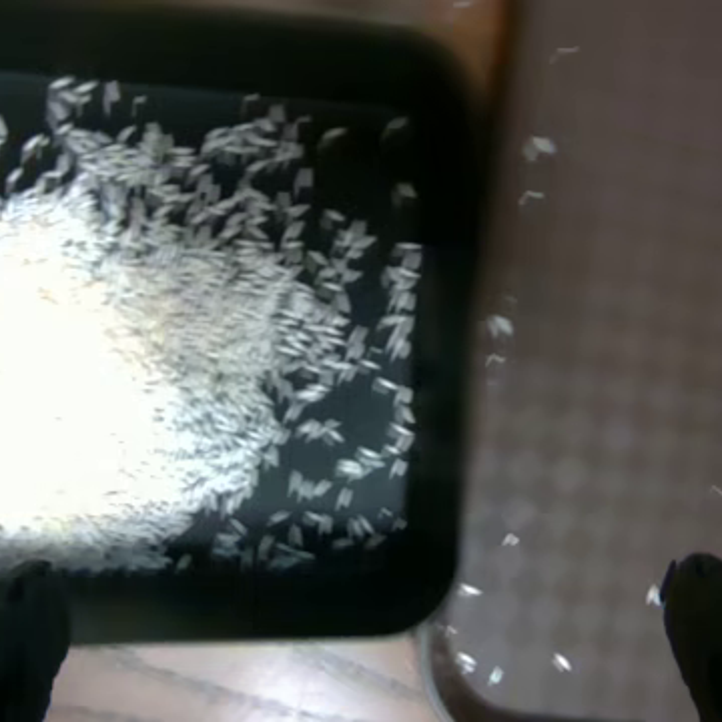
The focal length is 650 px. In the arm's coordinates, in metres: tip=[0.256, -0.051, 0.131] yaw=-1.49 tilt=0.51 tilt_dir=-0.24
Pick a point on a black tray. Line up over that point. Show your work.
Black tray: at (203, 57)
Going straight down, the gripper lands at: (292, 466)
Offset right in the image ≈ -0.032 m
Offset up in the image ≈ 0.136 m
Image right, in the arm's axes = (cos(yaw), sin(yaw)) = (cos(-1.49), sin(-1.49)) = (0.081, -0.997)
Image up, in the arm's axes = (-sin(yaw), cos(yaw)) = (0.997, 0.081)
Move = offset right · image right + offset up · image up = -0.032 · (0.081, -0.997) + 0.136 · (0.997, 0.081) = (0.133, 0.043) m
Goal = tip + move = (0.256, -0.051) + (0.133, 0.043) = (0.389, -0.008) m
Distance to move = √(0.133² + 0.043²) = 0.140 m
Lined up before the move (within 0.02 m)? 0.140 ≥ 0.02, so no
